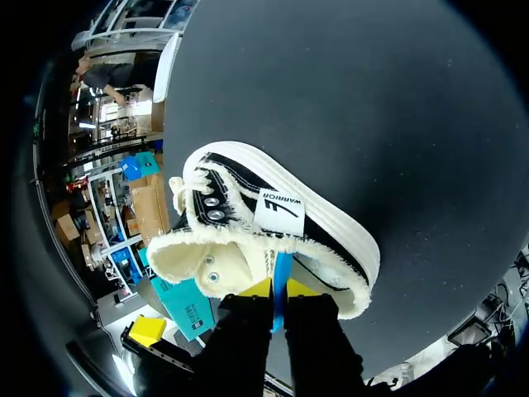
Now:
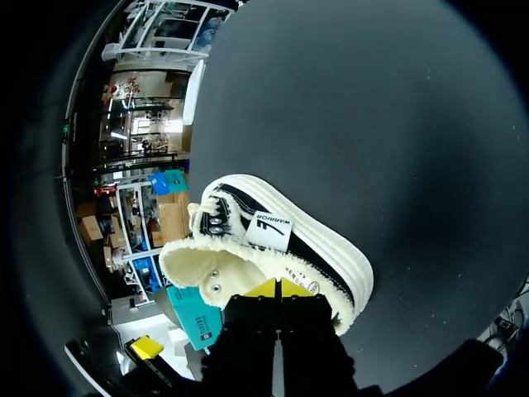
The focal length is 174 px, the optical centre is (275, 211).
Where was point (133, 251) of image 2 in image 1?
[110, 244]
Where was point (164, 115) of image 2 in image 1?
[133, 98]
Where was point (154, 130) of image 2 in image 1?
[123, 114]
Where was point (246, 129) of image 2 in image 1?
[234, 95]
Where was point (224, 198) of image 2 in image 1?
[215, 171]
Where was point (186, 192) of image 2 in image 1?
[159, 173]
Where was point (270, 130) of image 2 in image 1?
[266, 95]
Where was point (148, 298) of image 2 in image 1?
[131, 291]
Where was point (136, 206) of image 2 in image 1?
[109, 195]
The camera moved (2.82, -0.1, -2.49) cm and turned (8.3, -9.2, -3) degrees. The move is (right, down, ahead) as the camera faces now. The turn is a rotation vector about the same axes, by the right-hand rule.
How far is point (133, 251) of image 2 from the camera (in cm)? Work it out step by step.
Match in image 1: (110, 244)
Lens distortion: too large to triangulate
Estimated depth ~ 217.4 cm
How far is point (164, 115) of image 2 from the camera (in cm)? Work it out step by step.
Match in image 1: (133, 98)
Lens distortion: too large to triangulate
Estimated depth ~ 279.0 cm
